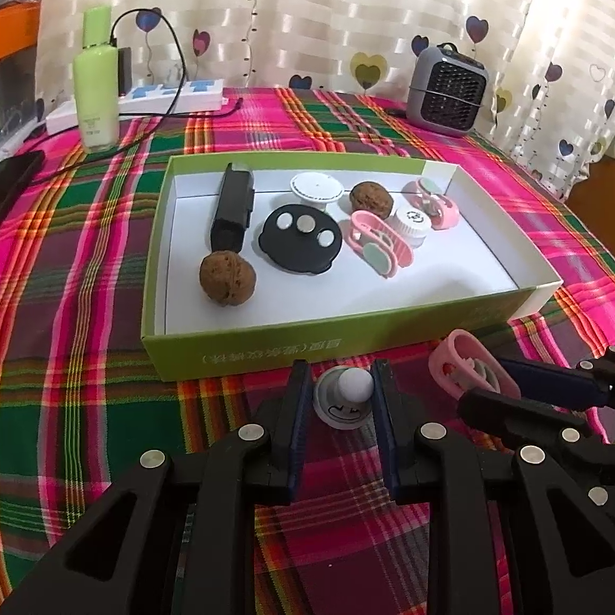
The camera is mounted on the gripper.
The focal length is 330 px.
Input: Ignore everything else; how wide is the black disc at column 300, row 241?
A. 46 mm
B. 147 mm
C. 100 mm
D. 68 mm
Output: A. 46 mm
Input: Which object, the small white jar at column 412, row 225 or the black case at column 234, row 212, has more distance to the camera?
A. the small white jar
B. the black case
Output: A. the small white jar
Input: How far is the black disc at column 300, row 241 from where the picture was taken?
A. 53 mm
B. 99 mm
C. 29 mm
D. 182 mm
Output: D. 182 mm
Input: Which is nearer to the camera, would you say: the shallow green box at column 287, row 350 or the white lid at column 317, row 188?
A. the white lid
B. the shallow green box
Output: B. the shallow green box
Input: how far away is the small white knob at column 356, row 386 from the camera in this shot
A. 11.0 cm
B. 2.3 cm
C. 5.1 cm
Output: A. 11.0 cm
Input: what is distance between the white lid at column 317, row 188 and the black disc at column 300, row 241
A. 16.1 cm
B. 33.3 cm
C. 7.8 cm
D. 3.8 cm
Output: D. 3.8 cm
